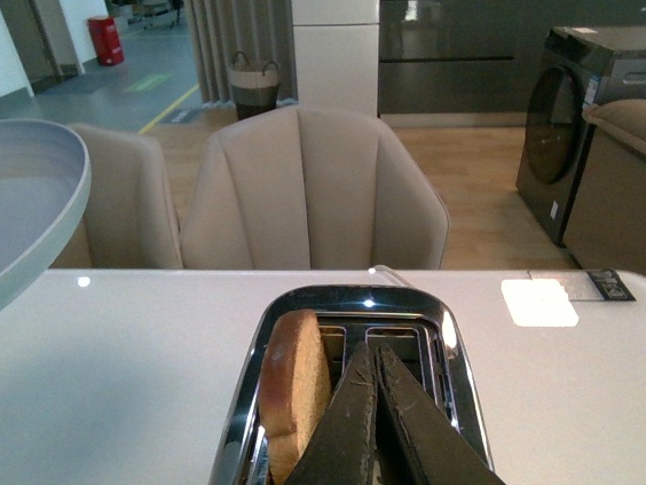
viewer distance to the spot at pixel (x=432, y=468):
6.4 cm
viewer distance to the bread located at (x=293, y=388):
23.6 cm
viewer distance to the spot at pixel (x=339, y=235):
91.5 cm
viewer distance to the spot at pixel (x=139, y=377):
55.0 cm
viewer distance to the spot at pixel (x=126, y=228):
83.2 cm
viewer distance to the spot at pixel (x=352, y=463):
6.4 cm
